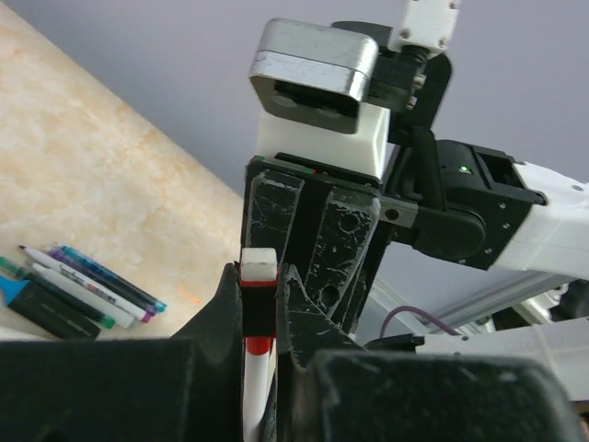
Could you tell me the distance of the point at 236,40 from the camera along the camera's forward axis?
533 mm

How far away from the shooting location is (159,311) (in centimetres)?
39.7

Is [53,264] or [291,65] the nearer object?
[291,65]

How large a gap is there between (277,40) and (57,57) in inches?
19.06

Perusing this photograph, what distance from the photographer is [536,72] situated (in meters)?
0.512

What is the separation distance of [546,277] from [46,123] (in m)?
0.757

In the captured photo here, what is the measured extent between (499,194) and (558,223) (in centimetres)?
4.4

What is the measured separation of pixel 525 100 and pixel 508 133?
46 mm

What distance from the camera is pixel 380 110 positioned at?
0.160 m

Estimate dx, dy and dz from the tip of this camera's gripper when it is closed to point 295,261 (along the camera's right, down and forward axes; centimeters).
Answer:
(1.2, -0.2, 2.8)

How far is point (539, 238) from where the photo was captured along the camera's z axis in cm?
25.6

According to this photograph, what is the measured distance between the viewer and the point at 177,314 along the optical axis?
1.363 feet

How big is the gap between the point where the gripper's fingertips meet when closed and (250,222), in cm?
3.5

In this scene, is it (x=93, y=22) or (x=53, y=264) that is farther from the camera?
(x=93, y=22)

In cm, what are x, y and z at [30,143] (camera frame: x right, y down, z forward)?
(-27.9, -8.2, 39.7)

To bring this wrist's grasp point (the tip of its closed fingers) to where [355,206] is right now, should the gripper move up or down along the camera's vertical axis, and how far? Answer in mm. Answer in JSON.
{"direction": "up", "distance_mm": 25}

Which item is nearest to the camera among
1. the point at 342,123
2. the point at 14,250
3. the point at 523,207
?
the point at 342,123

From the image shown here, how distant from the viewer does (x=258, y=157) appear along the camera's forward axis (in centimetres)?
18.4

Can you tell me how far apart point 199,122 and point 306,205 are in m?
0.480

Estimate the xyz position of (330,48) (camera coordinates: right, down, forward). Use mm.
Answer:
(12, -60, 139)

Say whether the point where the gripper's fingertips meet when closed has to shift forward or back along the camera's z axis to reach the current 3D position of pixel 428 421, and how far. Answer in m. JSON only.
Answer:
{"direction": "back", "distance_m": 0.115}

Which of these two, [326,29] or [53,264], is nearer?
[326,29]

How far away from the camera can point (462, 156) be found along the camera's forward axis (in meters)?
0.274

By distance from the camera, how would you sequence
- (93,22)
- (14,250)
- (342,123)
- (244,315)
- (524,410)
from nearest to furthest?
(524,410), (244,315), (342,123), (14,250), (93,22)

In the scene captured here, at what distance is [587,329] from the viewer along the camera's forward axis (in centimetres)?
34.6

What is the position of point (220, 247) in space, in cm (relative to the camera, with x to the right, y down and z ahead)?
(-9.8, 3.4, 51.5)

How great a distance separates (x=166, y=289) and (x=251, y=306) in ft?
1.051
